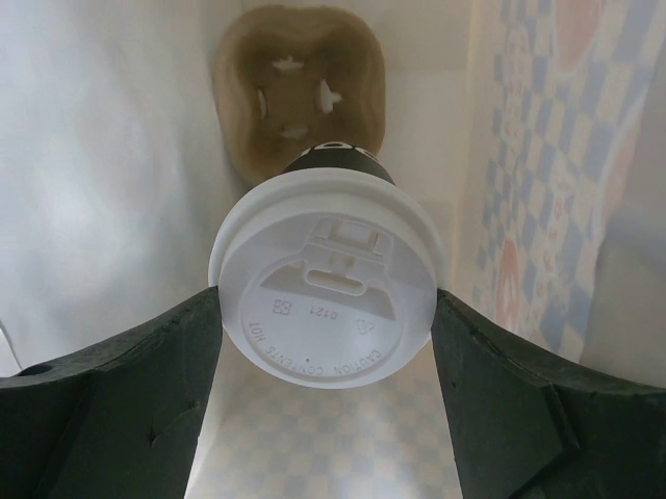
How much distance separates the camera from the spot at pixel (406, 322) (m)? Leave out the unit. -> 0.144
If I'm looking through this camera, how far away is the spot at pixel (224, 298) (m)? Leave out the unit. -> 0.142
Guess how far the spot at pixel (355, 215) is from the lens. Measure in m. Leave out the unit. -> 0.127
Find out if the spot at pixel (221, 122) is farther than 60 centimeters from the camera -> no
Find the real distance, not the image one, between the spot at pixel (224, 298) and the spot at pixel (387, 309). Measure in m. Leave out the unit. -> 0.057
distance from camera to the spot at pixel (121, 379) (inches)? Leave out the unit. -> 3.1
